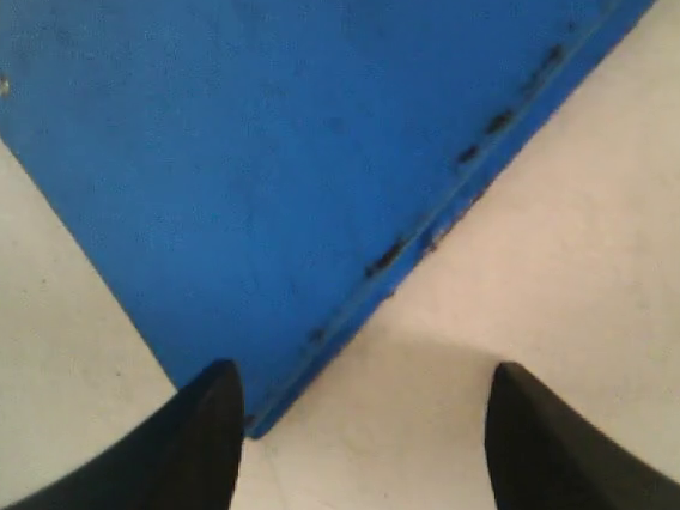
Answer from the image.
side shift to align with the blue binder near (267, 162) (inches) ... left by 0.9
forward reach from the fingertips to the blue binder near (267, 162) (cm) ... 3.5
